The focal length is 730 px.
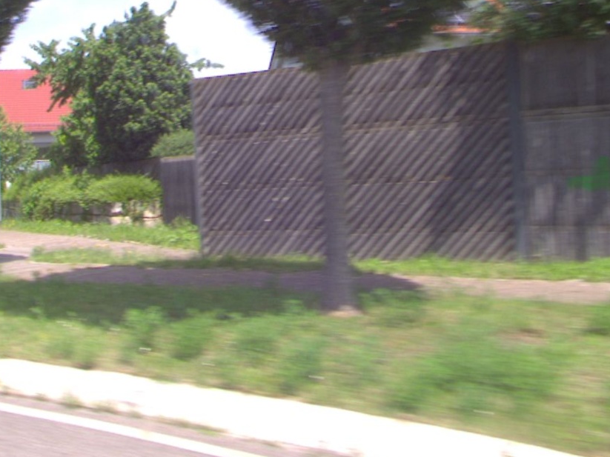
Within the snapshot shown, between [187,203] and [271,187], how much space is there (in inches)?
353

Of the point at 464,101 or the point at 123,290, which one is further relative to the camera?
the point at 464,101

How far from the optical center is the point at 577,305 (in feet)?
22.9

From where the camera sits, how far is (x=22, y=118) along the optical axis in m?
53.1

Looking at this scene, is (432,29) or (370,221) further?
(370,221)

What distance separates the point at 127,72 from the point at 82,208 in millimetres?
4595

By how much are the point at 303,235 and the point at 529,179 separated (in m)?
3.36

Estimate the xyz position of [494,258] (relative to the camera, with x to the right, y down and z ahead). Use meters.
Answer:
(2.55, 0.37, 10.14)

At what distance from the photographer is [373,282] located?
9.01 metres

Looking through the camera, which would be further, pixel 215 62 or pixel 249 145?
pixel 215 62

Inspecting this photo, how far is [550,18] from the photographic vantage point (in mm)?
9544

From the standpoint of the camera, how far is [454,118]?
10.2 meters

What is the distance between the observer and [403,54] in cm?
612

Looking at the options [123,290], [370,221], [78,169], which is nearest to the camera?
[123,290]

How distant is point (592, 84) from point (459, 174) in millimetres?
2015

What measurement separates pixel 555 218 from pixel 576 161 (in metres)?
0.75

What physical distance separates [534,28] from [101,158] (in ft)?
61.8

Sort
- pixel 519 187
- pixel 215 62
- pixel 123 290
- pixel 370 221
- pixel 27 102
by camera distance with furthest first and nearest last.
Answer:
pixel 27 102 > pixel 215 62 > pixel 370 221 > pixel 519 187 > pixel 123 290

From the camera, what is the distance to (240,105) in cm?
1132

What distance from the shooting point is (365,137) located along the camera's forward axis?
420 inches

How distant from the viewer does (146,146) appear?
21.8 metres

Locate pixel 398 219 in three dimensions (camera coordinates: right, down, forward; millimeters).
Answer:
(1330, -129, 10641)

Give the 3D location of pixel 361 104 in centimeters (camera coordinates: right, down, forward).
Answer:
(82, -176, 1064)
